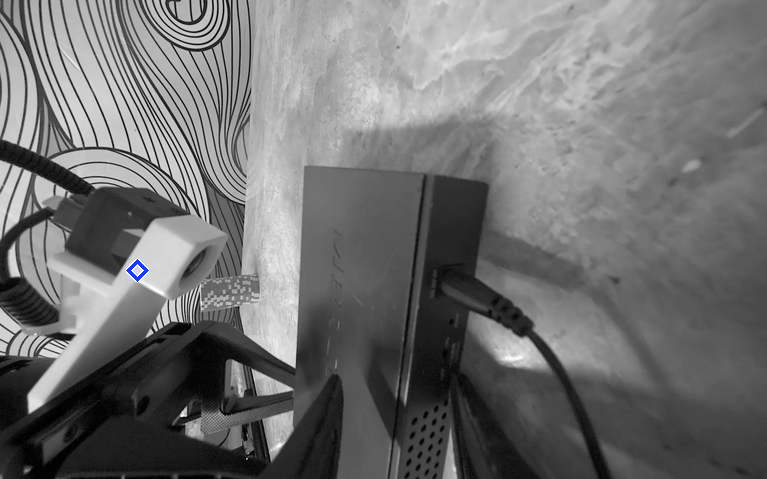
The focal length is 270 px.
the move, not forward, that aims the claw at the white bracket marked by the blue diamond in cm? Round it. Left 11cm, up 2cm.
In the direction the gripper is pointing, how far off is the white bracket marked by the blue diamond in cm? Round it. Roughly 3cm.
